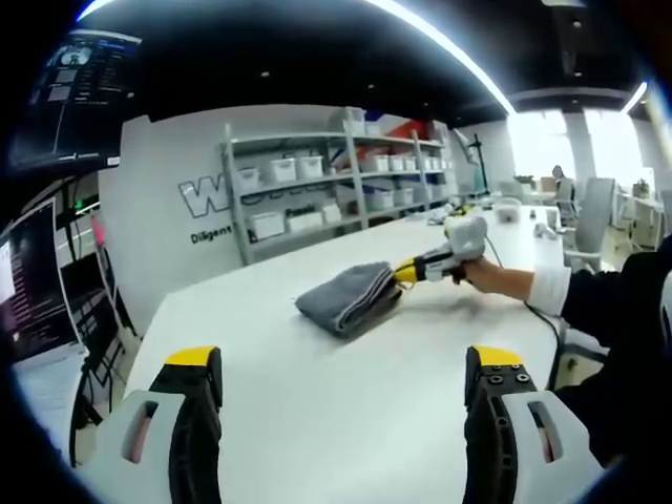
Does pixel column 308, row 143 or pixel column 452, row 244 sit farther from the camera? pixel column 308, row 143
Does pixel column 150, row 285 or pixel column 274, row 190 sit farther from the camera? pixel column 274, row 190
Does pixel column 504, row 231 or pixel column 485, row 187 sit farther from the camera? pixel column 485, row 187
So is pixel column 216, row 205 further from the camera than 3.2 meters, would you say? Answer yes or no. no
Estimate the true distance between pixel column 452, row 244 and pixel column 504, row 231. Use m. 0.73 meters
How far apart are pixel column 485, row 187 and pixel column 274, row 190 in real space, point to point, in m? 2.53 meters
